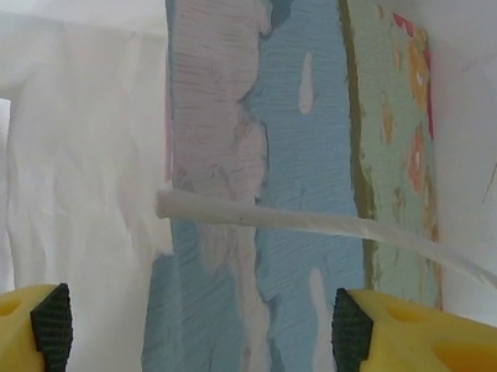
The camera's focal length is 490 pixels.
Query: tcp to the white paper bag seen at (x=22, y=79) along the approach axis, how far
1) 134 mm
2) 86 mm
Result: 1) 134 mm
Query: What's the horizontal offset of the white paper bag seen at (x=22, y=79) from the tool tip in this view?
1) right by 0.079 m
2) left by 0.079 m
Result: 2) left by 0.079 m
